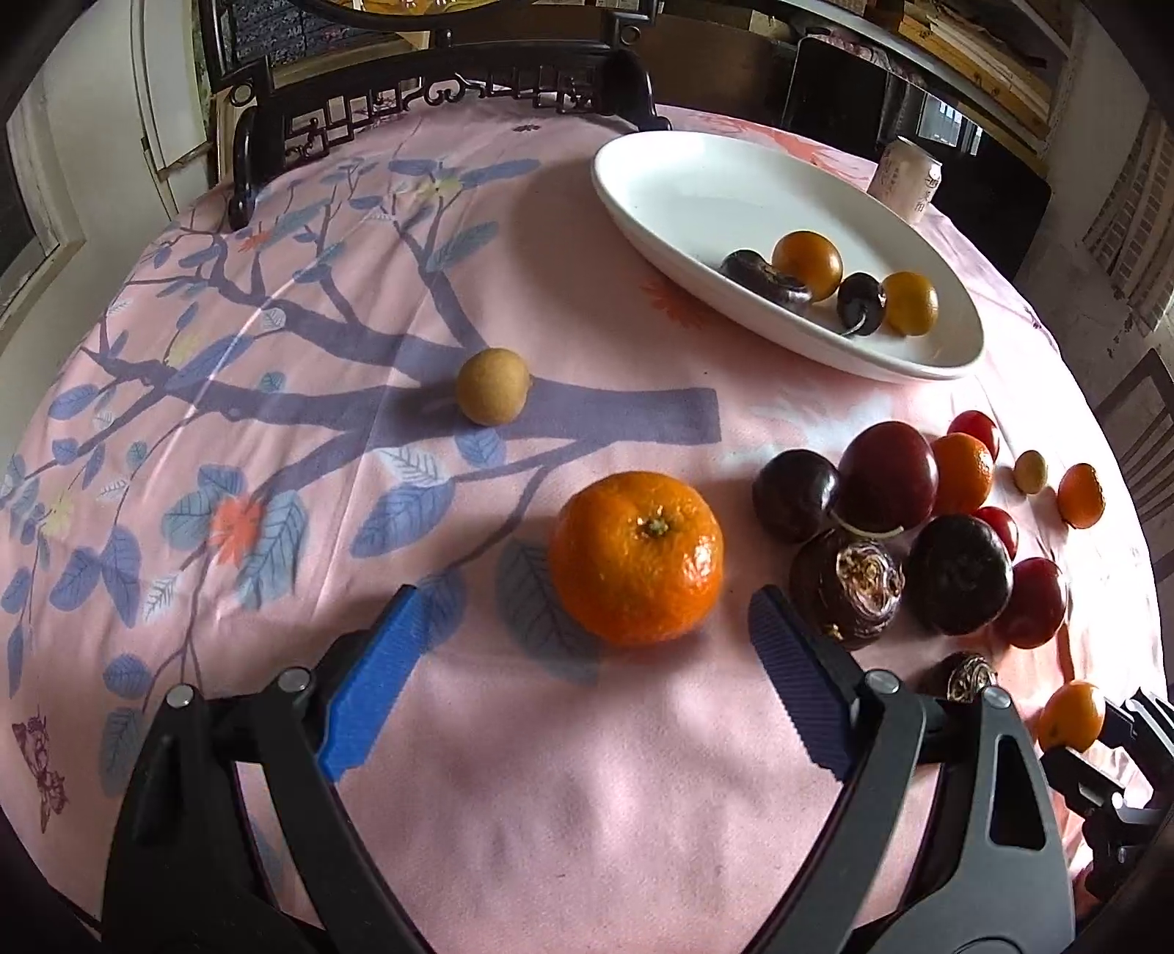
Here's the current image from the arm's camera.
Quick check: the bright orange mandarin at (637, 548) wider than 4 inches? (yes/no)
No
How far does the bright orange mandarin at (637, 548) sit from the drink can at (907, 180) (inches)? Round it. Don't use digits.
Eighteen inches
